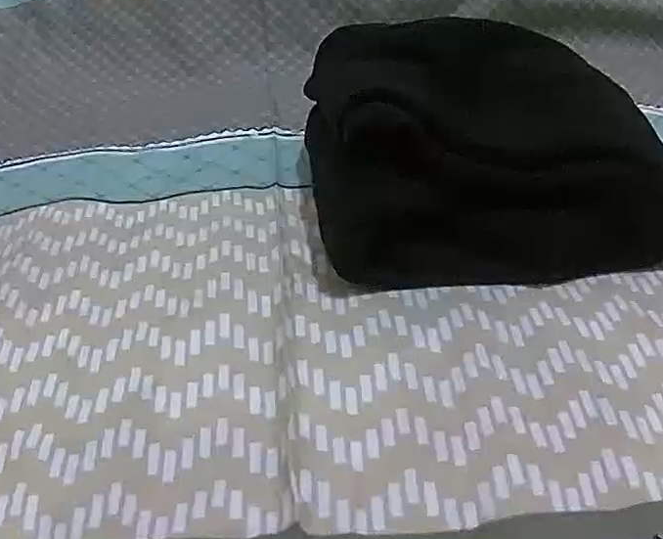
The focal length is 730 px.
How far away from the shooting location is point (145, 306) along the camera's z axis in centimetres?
35.0

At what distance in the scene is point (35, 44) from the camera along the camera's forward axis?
611 millimetres

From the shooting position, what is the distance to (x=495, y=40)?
41.3 centimetres

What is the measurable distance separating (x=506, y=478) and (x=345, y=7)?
0.48 meters

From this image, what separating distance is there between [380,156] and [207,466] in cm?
16.8

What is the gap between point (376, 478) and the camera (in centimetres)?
25.5

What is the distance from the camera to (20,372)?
30.6 centimetres

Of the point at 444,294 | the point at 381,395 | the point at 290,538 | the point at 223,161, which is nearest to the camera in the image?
the point at 290,538

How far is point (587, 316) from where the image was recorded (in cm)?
33.0

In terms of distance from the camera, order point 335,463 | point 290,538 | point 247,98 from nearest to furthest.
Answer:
point 290,538 < point 335,463 < point 247,98

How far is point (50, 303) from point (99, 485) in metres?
0.13

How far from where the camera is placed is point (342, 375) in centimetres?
30.5

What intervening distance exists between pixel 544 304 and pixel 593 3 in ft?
1.35

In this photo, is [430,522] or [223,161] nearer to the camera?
[430,522]

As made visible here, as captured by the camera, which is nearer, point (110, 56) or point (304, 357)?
point (304, 357)

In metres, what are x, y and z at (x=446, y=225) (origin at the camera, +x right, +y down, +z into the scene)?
(0.055, -0.022, 0.346)

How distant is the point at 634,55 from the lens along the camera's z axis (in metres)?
0.61

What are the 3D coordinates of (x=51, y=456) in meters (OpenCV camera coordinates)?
(-0.111, 0.073, 0.265)

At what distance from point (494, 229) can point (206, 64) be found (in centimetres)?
35.5

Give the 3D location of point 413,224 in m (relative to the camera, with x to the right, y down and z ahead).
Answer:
(0.039, -0.022, 0.344)

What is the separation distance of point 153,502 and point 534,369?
168 millimetres

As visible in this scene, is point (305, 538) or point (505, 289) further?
point (505, 289)

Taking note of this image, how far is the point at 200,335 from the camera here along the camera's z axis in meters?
0.33
